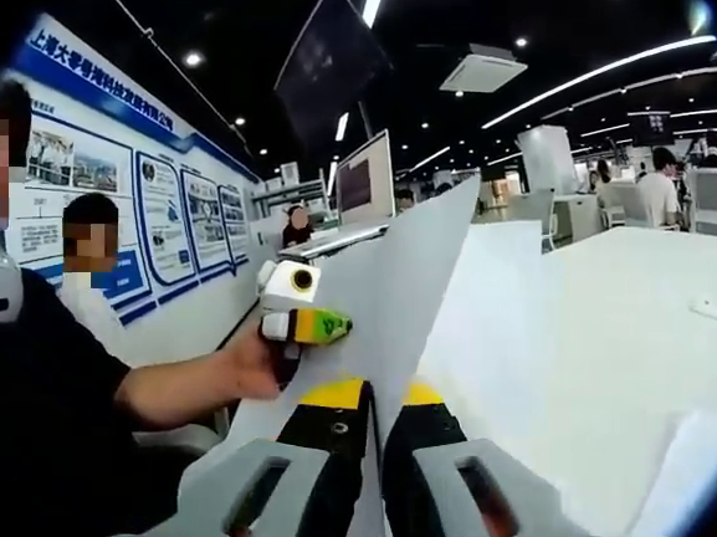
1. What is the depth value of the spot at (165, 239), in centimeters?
170.8 centimeters or so.
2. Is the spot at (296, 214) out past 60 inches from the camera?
Yes
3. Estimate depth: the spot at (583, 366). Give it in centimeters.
Around 17.0 centimeters.
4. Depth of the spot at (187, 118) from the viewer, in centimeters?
Maybe 209.5 centimeters.
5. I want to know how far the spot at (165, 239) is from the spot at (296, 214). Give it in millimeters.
1835 millimeters
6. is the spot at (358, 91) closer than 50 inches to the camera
Yes
